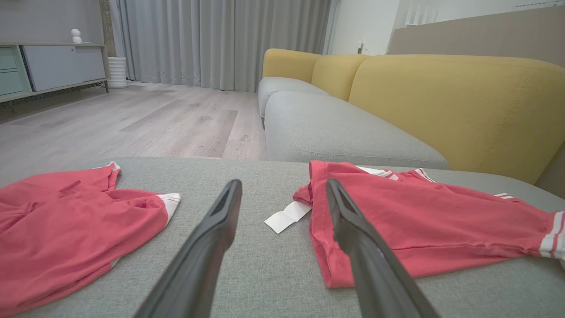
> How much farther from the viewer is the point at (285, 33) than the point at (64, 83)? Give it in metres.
Roughly 1.51m.
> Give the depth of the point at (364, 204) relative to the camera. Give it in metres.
Roughly 0.25m.
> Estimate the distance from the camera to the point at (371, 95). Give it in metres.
Roughly 1.31m.
